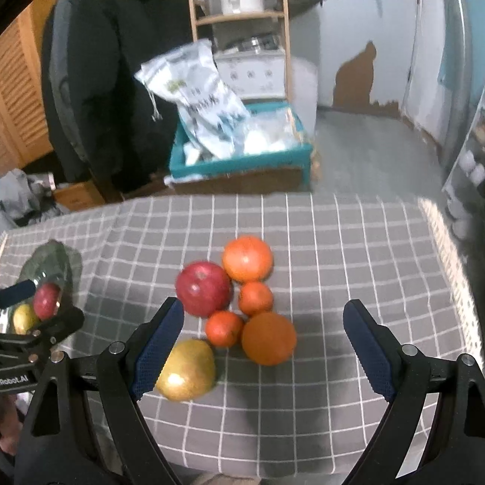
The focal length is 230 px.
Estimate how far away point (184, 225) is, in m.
0.371
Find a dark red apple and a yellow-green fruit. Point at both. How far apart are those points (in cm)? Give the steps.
Dark red apple: pixel (202, 285), depth ~ 25.5 cm
Yellow-green fruit: pixel (188, 374), depth ~ 19.3 cm
Gap in the image plane ~ 8.2 cm
Depth gap = 25.5 - 19.3 = 6.2 cm
Total distance = sqrt(gap in the image plane**2 + depth gap**2) = sqrt(8.2**2 + 6.2**2) = 10.3 cm
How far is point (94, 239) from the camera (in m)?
0.367
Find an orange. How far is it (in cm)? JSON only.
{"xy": [269, 337], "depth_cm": 22.7}
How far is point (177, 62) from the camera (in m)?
0.422
